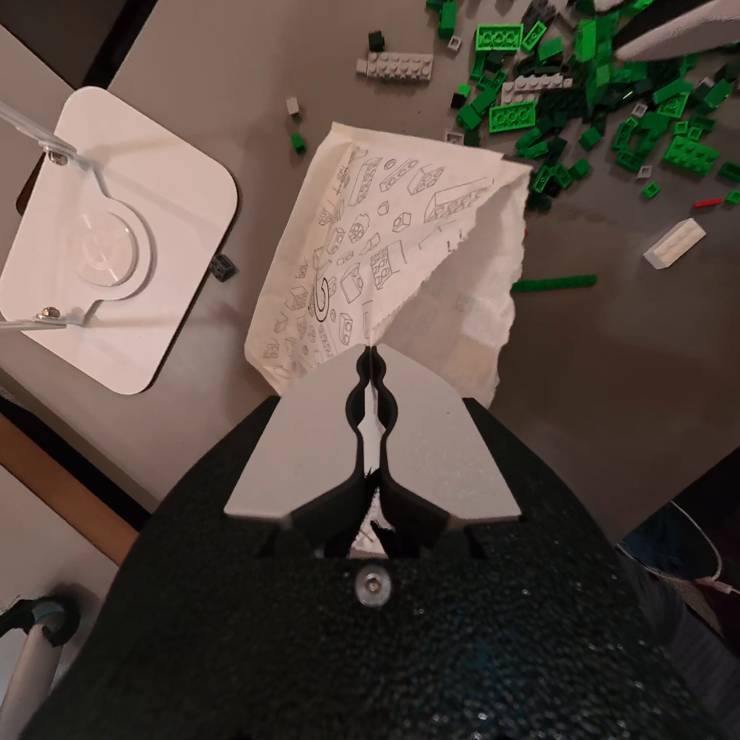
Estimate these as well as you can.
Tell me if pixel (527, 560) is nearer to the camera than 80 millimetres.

yes

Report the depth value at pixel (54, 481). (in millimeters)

282 millimetres

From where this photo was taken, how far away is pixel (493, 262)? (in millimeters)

136 millimetres

